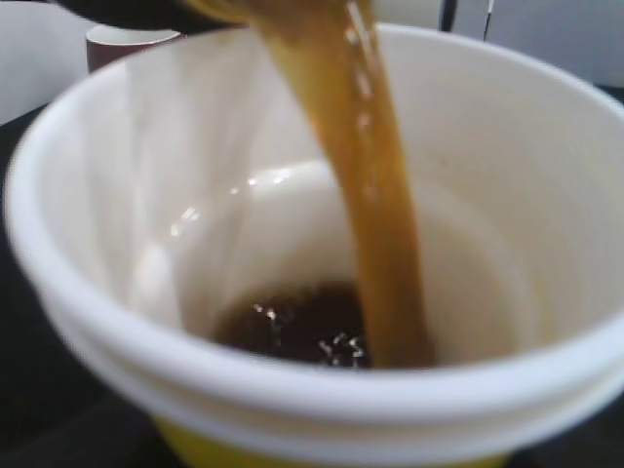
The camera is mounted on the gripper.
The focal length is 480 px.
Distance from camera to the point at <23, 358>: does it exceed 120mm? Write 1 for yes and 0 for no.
1

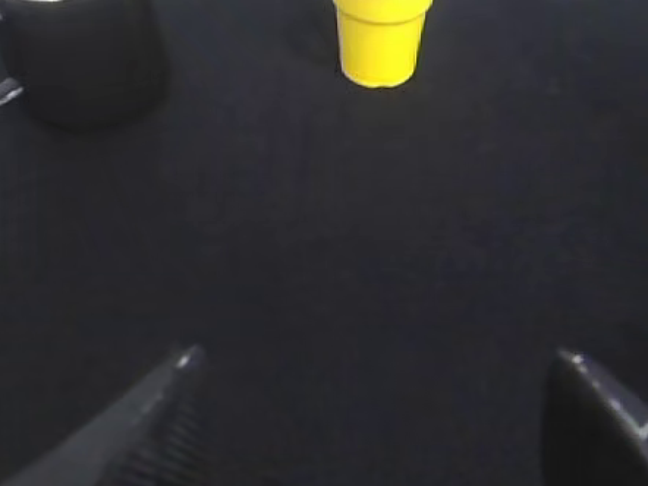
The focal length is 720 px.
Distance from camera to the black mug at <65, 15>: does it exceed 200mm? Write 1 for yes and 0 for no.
1

